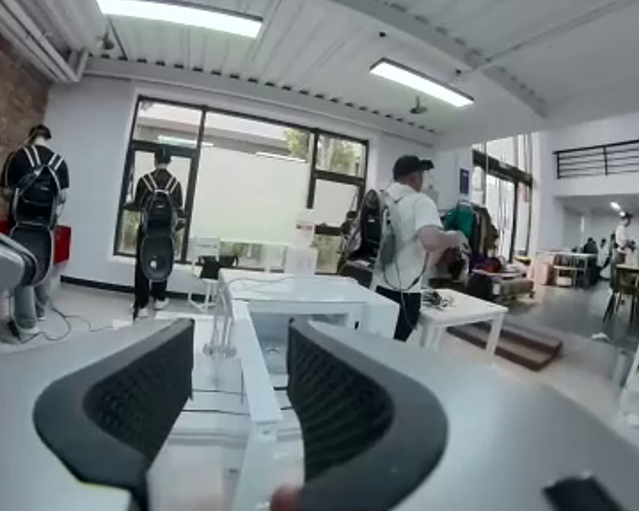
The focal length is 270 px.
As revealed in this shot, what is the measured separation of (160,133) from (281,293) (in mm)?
3328

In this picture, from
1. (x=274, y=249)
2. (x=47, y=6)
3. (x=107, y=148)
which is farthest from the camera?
(x=274, y=249)

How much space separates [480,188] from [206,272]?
5.313 metres

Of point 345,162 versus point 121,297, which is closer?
point 121,297

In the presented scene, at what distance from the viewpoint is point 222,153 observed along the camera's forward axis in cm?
328.7

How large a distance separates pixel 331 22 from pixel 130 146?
2.822m

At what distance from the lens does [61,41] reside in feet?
4.740

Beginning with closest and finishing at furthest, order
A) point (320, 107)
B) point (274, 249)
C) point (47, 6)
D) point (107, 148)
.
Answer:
point (47, 6), point (107, 148), point (320, 107), point (274, 249)

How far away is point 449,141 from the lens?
4.226 m

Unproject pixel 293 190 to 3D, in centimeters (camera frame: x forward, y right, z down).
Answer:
(387.6, -35.7, -94.1)

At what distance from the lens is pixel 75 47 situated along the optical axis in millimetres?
1619

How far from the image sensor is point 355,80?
2806 millimetres

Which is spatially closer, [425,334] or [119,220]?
[425,334]

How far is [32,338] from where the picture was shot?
1339mm

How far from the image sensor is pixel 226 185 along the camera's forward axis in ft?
11.169

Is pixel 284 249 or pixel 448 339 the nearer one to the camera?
pixel 448 339

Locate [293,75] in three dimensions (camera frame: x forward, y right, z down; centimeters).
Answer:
(271.6, -20.7, -209.9)

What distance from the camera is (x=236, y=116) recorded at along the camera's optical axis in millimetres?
3253

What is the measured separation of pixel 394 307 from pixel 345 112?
3.529 metres

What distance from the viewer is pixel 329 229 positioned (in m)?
4.317

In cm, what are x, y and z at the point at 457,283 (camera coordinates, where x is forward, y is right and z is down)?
(479.5, 239.2, 53.3)

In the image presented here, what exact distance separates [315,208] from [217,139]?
178.8 centimetres

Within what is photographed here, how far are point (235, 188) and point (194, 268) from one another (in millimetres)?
1232
